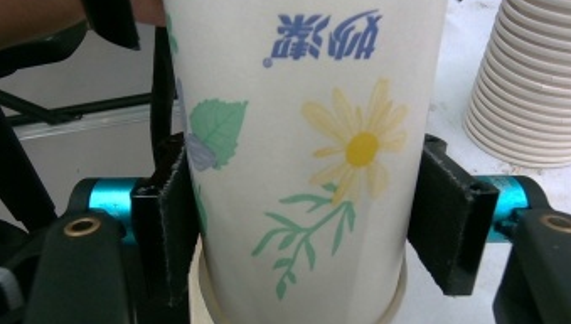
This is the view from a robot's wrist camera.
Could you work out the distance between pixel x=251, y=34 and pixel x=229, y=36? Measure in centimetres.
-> 0.4 centimetres
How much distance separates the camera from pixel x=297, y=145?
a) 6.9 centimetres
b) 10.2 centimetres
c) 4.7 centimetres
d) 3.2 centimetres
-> a)
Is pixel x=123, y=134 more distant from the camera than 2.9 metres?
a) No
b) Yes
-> a)
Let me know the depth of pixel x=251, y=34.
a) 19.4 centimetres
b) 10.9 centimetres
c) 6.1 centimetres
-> c)
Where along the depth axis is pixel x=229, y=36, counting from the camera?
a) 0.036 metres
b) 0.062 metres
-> b)
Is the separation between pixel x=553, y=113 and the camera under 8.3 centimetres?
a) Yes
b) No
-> b)
